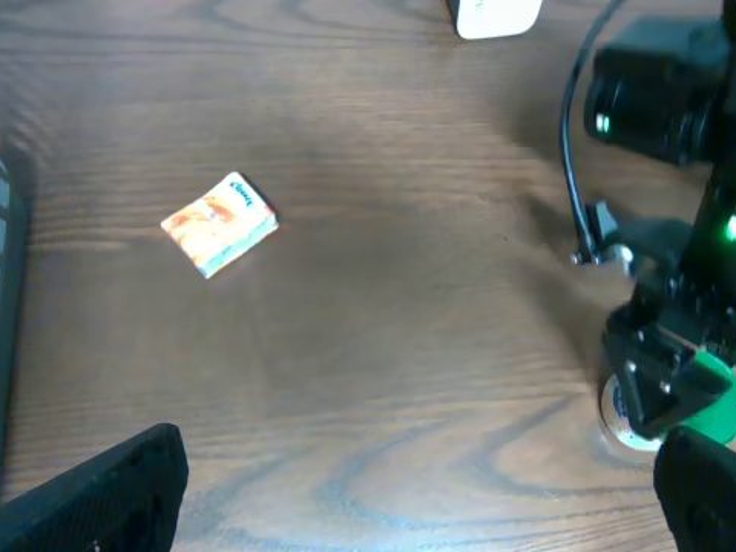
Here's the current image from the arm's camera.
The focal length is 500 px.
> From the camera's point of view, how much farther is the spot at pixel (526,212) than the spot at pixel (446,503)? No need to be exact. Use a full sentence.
The spot at pixel (526,212) sits deeper in the scene than the spot at pixel (446,503), by 8 centimeters.
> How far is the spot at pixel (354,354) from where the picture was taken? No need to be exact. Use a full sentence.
Relative to the camera, the spot at pixel (354,354) sits at a depth of 40 centimeters.
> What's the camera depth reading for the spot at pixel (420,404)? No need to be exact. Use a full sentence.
The z-distance from the camera to the spot at pixel (420,404) is 39 centimeters.
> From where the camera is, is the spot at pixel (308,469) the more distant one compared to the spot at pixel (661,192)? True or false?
False
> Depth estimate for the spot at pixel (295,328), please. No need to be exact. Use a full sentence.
From where the picture was taken, the spot at pixel (295,328) is about 41 centimeters away.
